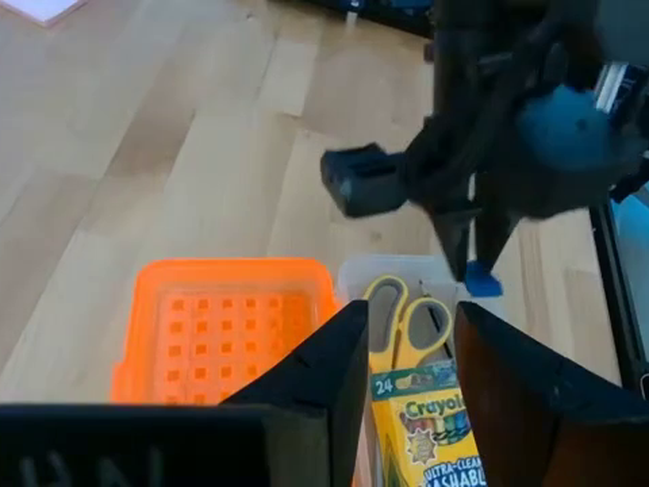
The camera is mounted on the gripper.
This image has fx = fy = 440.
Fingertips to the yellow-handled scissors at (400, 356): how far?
The yellow-handled scissors at (400, 356) is 230 millimetres away.
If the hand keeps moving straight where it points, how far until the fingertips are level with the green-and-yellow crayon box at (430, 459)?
116 millimetres more.
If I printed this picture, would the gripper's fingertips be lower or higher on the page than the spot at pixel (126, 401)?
In the picture, the gripper's fingertips appear higher than the spot at pixel (126, 401).
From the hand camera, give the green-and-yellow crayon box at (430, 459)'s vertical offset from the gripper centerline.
163 millimetres down in the wrist view.
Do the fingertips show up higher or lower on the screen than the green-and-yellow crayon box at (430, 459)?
The fingertips are higher in the photo.
